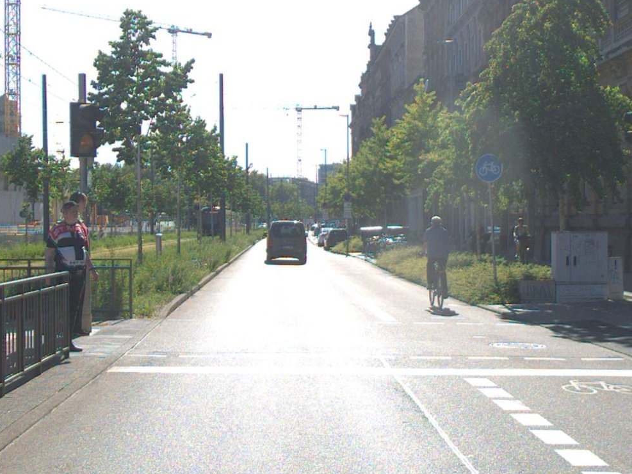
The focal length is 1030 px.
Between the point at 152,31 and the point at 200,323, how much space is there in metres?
9.80

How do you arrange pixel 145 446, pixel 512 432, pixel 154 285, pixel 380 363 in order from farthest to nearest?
pixel 154 285 > pixel 380 363 > pixel 512 432 > pixel 145 446

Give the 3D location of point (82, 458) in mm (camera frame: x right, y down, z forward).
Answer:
(-1565, 1412, 6914)

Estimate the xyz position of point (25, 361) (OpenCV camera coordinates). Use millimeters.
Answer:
(-2773, 1131, 9842)

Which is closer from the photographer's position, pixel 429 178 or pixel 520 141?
pixel 520 141

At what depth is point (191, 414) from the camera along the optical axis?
8.59 m

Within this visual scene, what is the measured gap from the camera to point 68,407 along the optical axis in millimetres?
8746

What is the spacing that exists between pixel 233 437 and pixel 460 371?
14.0 feet

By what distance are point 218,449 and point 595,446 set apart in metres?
2.66

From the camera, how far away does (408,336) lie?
15.0 m

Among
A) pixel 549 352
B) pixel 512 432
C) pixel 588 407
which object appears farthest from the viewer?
pixel 549 352

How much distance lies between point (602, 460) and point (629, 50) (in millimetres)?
25085

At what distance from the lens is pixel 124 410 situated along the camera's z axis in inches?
343

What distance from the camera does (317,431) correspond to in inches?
307

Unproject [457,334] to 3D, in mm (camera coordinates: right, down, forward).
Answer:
(2097, 1369, 15357)

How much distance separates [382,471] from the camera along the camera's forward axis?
6524mm

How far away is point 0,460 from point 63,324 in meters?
5.01

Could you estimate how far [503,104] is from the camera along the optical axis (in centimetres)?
2493

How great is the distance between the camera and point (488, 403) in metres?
9.17

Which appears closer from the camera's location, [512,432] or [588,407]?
[512,432]

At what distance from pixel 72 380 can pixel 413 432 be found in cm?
411

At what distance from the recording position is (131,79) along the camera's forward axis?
23.7 m

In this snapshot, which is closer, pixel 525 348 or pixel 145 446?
pixel 145 446
